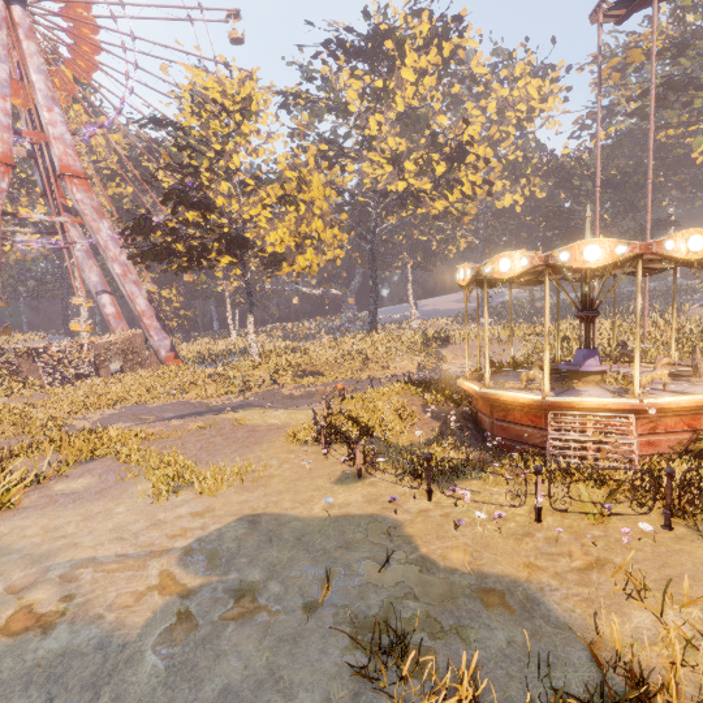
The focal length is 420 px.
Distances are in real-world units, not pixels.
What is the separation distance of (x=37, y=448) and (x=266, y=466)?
900cm

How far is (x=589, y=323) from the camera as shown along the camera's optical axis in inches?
523

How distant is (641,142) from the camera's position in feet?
179

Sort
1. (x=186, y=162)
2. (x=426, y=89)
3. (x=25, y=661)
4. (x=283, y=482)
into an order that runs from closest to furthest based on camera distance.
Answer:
(x=25, y=661)
(x=283, y=482)
(x=186, y=162)
(x=426, y=89)

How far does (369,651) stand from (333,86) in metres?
43.5

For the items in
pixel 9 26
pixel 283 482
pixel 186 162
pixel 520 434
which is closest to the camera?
pixel 283 482

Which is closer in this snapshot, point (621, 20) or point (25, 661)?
point (25, 661)

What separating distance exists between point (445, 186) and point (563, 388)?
3163 cm

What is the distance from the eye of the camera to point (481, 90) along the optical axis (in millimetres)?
56683

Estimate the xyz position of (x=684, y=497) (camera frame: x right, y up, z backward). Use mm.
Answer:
(5477, -2432, -6761)

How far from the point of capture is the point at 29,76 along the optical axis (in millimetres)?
30556

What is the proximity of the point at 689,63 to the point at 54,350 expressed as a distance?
5940cm

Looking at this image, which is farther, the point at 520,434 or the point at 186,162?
the point at 186,162

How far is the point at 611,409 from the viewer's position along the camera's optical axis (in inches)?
395

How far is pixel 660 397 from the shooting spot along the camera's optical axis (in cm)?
971

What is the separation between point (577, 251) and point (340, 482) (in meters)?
7.73

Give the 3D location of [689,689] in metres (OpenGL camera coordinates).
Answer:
(3.29, -3.30, -3.88)

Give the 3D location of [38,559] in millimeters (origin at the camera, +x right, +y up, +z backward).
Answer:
(-5475, -3645, -7031)

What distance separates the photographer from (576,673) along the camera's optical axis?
13.6 feet

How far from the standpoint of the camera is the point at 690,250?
9305 mm

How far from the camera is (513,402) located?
37.8 ft

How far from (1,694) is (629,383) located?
14.5 metres
